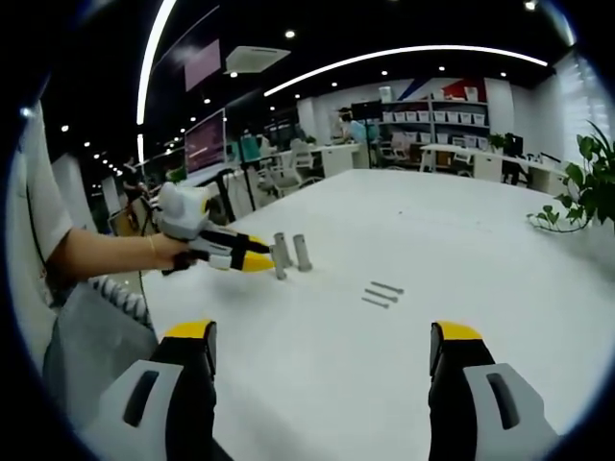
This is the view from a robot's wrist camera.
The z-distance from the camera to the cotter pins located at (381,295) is 10.9 in.
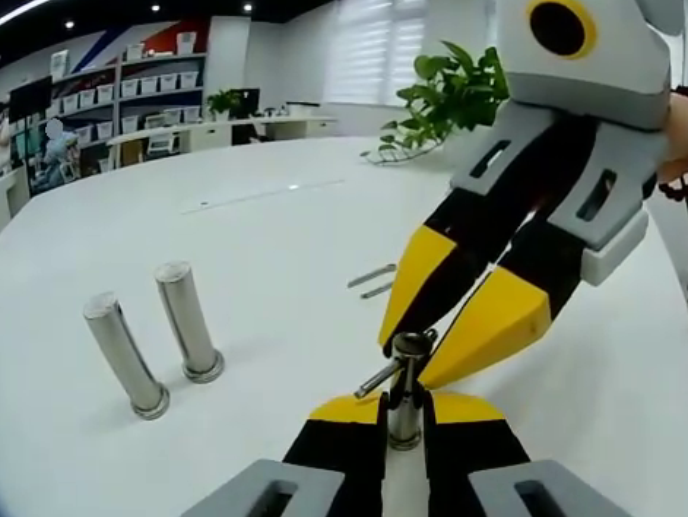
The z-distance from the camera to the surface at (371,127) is 131.1 in.
